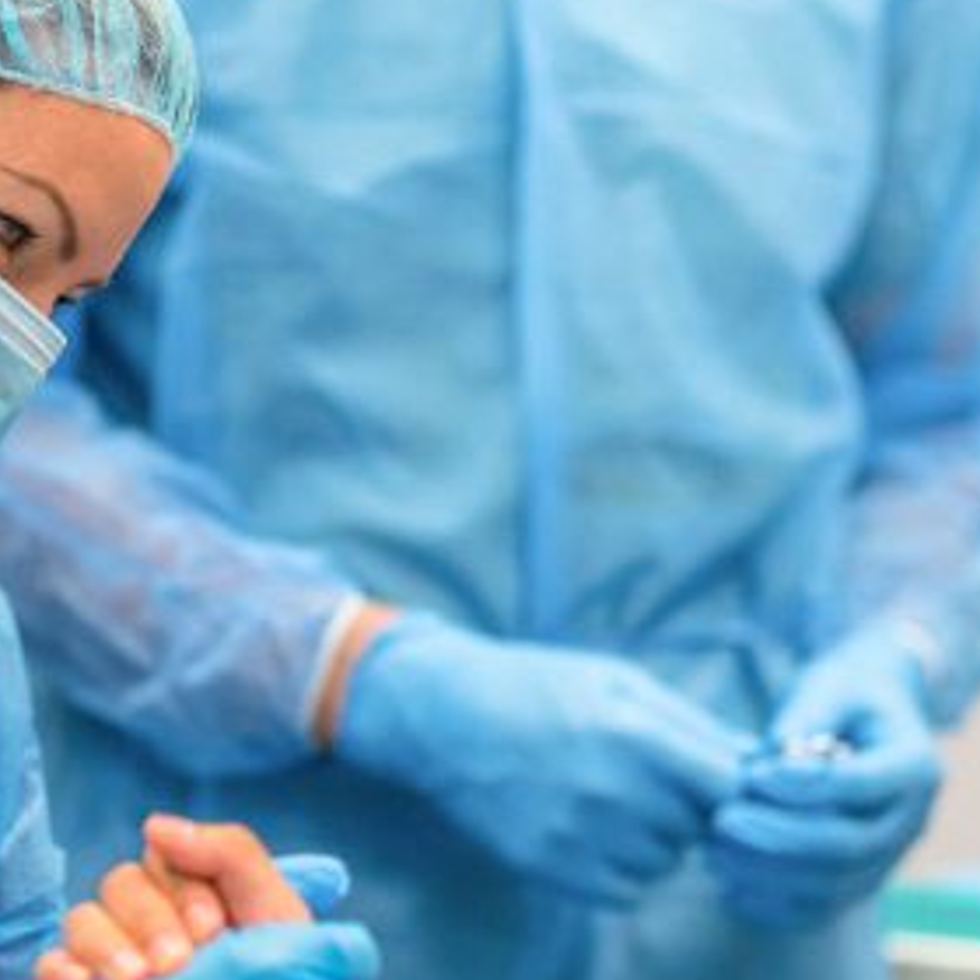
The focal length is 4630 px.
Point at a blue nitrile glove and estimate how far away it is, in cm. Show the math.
Location: (540, 754)
Edge pixels: (351, 680), (708, 817)
Apparent span = √((708 - 351)² + (817 - 680)²) = 382 px
Real span ≈ 17.9 cm
Depth = focal length × real span / apparent span = 4630 × 17.9 / 382 = 217.0 cm
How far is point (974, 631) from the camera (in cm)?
230.9
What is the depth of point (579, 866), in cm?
219.9
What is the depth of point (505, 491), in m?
2.21
